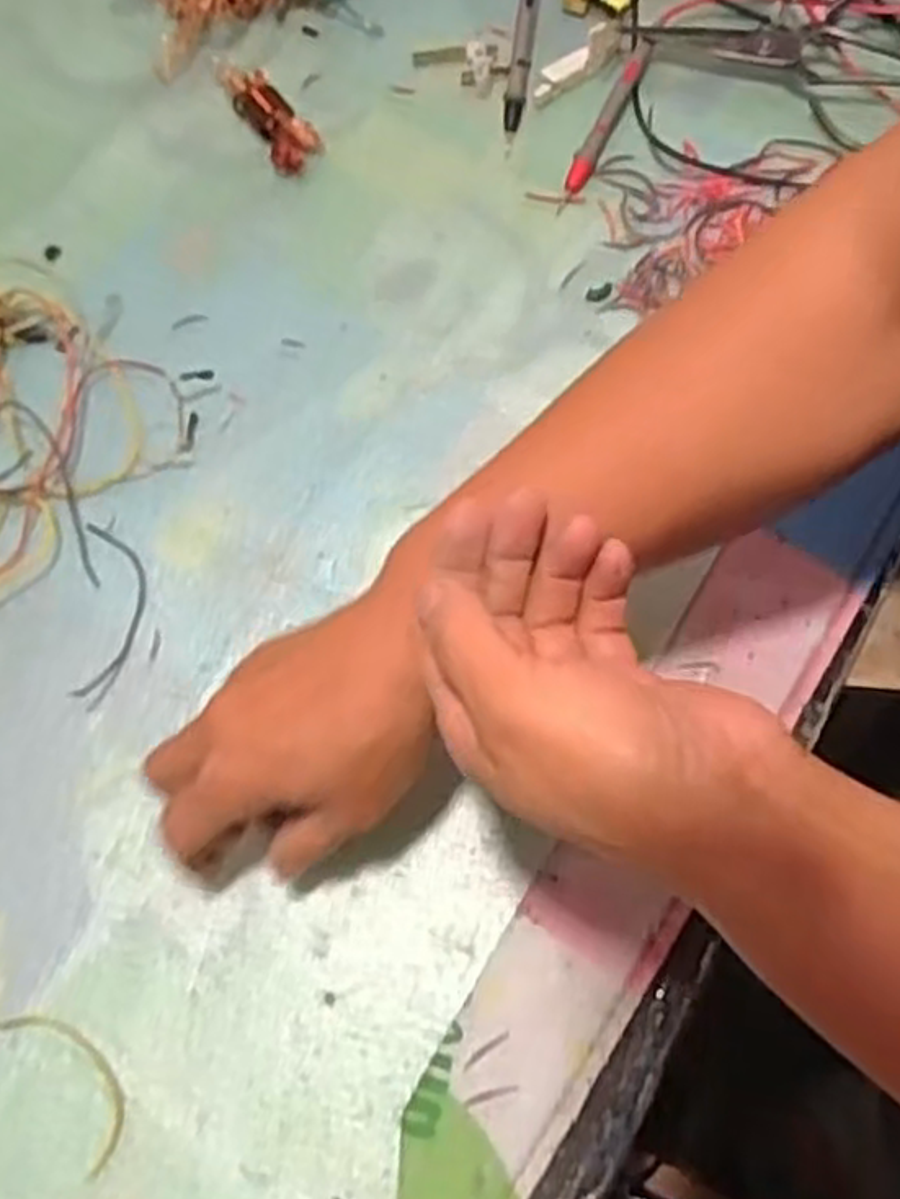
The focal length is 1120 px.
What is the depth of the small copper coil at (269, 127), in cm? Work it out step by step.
Edges: (230, 69), (302, 172)
Actual span ≈ 7.1 cm
Span in the image = √((302 − 230)² + (172 − 69)²) = 126 px
Distance from the camera = focal length × actual span / span in the image = 1120 × 7.1 / 126 = 63.1 cm
